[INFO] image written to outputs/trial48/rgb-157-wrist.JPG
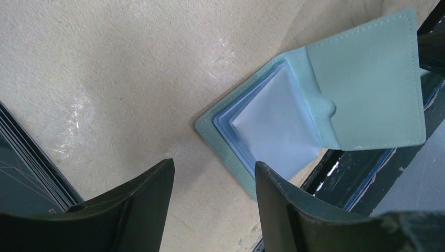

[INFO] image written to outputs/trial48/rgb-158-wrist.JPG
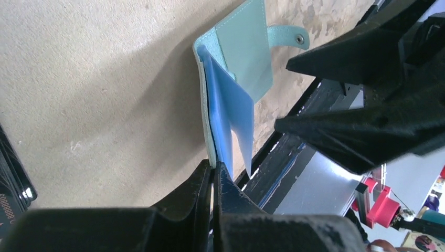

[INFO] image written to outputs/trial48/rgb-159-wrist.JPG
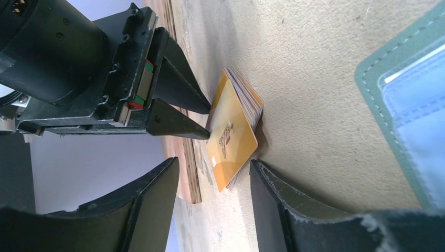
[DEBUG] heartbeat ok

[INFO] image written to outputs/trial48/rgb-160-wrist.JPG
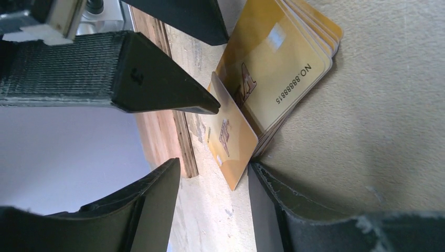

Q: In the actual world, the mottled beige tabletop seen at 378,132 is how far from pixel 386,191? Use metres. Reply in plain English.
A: Straight-line distance, the mottled beige tabletop seen at 378,132 to pixel 386,191: 0.023 metres.
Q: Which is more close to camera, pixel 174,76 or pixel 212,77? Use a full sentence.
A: From the camera's viewpoint, the closer of pixel 174,76 and pixel 212,77 is pixel 174,76.
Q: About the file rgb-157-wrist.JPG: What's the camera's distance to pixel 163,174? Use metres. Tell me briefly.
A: Pixel 163,174 appears at a camera distance of 0.120 metres.
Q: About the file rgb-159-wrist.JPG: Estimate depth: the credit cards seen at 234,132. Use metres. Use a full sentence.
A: The depth of the credit cards seen at 234,132 is 0.158 metres.
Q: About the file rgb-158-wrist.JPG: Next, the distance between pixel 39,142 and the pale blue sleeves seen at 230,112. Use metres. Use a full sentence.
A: Pixel 39,142 and the pale blue sleeves seen at 230,112 sit about 0.121 metres from each other.
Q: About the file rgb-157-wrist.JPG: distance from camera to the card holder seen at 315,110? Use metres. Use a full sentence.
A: The camera sees the card holder seen at 315,110 at a depth of 0.182 metres.
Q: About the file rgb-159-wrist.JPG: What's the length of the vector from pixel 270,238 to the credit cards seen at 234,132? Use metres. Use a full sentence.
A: From pixel 270,238 to the credit cards seen at 234,132 it is 0.082 metres.
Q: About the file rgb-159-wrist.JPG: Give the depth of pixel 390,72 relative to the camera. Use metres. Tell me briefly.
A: Looking through the camera, pixel 390,72 is about 0.069 metres away.
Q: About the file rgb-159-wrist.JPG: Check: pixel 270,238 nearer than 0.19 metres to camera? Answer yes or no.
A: yes
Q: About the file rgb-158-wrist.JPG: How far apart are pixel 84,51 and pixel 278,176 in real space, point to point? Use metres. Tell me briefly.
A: distance from pixel 84,51 to pixel 278,176 is roughly 0.285 metres
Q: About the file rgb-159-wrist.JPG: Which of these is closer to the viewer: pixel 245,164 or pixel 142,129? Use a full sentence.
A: Between pixel 142,129 and pixel 245,164, the nearer to the camera turns out to be pixel 142,129.
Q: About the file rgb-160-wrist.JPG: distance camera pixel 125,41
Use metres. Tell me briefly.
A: The z-distance from the camera to pixel 125,41 is 0.070 metres.
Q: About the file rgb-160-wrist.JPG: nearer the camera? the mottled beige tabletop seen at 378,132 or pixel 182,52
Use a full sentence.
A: Between the mottled beige tabletop seen at 378,132 and pixel 182,52, the one closer to the camera is the mottled beige tabletop seen at 378,132.
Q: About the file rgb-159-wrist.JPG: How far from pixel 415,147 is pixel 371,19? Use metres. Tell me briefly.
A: Between pixel 371,19 and pixel 415,147, the distance is 0.043 metres.
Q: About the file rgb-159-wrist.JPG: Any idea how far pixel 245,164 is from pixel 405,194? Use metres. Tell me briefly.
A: Pixel 245,164 and pixel 405,194 sit about 0.106 metres from each other.
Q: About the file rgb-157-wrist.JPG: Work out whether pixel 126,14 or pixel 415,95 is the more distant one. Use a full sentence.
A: Of pixel 126,14 and pixel 415,95, the more remote from the camera is pixel 415,95.
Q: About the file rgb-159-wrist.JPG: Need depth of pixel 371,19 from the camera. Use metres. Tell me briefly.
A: From the lens, pixel 371,19 is about 0.074 metres away.
